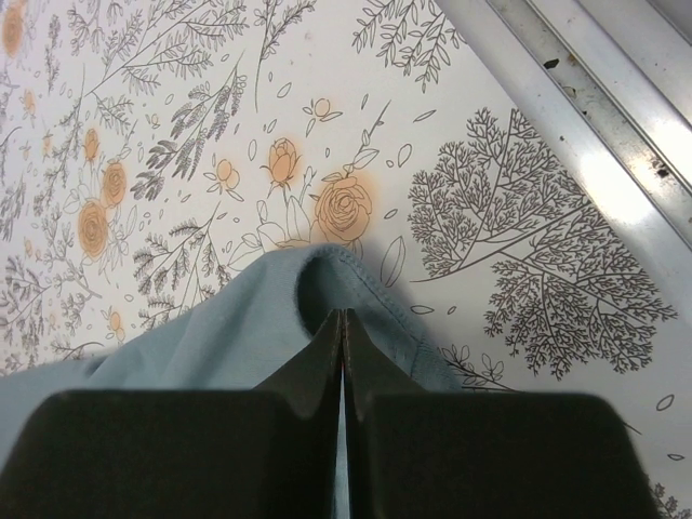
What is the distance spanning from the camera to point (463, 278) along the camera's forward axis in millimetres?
145

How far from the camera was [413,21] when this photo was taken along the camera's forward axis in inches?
5.92

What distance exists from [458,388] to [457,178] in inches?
2.84

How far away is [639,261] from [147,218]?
23.8 cm

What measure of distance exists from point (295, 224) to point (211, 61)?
0.099m

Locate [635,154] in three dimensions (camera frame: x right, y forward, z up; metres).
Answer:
(0.083, 0.121, 0.032)

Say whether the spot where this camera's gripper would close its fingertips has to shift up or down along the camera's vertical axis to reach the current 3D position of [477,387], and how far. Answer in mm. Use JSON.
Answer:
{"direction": "down", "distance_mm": 23}

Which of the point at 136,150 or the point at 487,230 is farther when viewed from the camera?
the point at 136,150

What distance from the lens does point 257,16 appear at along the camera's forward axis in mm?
192

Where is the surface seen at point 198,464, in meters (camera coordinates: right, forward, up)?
(-0.011, 0.031, -0.015)

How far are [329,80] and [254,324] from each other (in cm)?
10.4

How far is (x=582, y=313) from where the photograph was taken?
0.411 ft

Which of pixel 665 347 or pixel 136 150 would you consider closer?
pixel 665 347

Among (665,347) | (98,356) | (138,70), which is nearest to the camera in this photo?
(665,347)

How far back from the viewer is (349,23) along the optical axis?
0.542 ft

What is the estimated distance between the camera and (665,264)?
0.115m

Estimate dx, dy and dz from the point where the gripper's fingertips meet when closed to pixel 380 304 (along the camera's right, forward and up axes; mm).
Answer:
(13, 1, 5)

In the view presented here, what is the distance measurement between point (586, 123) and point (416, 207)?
2.30 inches

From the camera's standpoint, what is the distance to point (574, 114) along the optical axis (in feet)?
0.424

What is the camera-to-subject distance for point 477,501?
2.9cm

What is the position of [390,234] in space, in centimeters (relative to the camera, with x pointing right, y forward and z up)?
(1.7, 16.0, 1.1)

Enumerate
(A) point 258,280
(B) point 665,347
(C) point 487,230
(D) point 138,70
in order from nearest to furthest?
1. (B) point 665,347
2. (C) point 487,230
3. (A) point 258,280
4. (D) point 138,70

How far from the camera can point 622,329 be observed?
120 millimetres

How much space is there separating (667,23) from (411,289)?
0.353ft

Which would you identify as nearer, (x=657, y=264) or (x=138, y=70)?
(x=657, y=264)

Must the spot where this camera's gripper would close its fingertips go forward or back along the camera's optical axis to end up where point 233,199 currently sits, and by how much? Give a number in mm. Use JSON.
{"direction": "forward", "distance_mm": 57}

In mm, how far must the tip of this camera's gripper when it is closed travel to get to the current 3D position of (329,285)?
15
